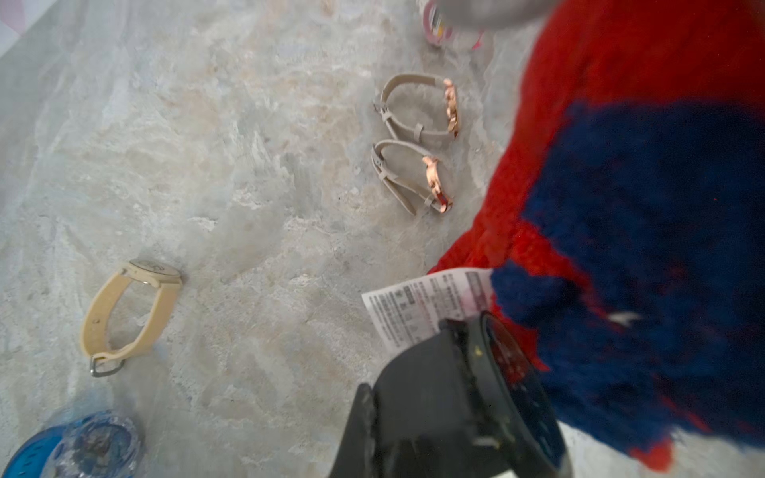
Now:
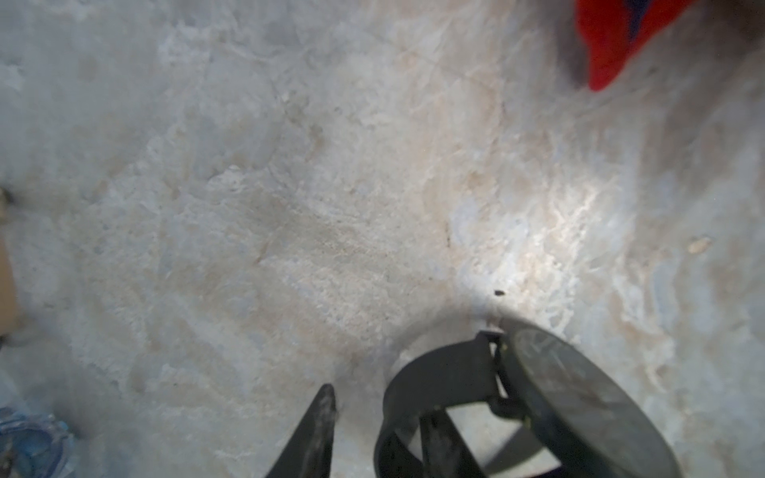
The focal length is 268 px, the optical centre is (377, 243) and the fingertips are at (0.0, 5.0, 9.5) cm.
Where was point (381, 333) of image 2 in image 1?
[365, 368]
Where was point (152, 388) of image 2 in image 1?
[214, 403]
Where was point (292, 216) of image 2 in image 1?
[328, 300]
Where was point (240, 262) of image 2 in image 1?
[296, 321]
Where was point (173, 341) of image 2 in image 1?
[241, 368]
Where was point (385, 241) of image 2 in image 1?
[372, 316]
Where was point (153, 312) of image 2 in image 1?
[235, 348]
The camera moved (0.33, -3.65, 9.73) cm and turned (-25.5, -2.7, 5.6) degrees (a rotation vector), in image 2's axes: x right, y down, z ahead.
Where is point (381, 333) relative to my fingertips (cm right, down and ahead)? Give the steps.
In image 1: (365, 368)
Lens distortion: small, but non-square pixels can throw off triangulation
Estimated depth ≈ 9.4 cm
Right of the camera ≈ 0.2 cm
Down from the camera ≈ 3.0 cm
From the fingertips = (right, down, depth) - fingertips = (0.2, 3.0, 9.4) - (0.0, 5.0, 9.5) = (0.2, -2.0, -0.1) cm
Between the fingers? no
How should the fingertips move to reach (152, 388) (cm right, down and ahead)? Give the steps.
In image 1: (214, 403)
Lens distortion: small
With the camera's turn undone = (214, 403) rotated by (25.5, 2.7, -5.6) degrees = (261, 278)
Parallax in y = 278 - 388 = -110 px
Pixels from centre = 278 - 243 = 35 px
Depth = (focal length · move down - pixels from centre · move ahead) / parallax = (268 · (-3.65) - 35 · 9.73) / (-110) = (-978.2 - 340.55) / (-110) = -1318.75 / (-110) = 12.0 cm
Right of the camera ≈ -10.1 cm
Down from the camera ≈ 6.1 cm
From the fingertips = (right, down, depth) - fingertips = (-10.1, 6.1, 12.0) - (0.0, 5.0, 9.5) = (-10.1, 1.1, 2.5) cm
Between the fingers? no
